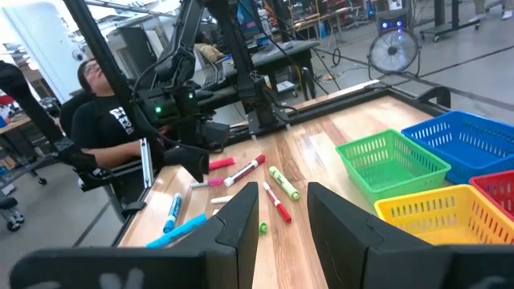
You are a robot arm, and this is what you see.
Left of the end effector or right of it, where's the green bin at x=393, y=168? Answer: right
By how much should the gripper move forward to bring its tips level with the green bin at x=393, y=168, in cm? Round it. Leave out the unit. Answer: 32
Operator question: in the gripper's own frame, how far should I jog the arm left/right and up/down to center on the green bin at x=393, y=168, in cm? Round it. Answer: right by 23, down by 14
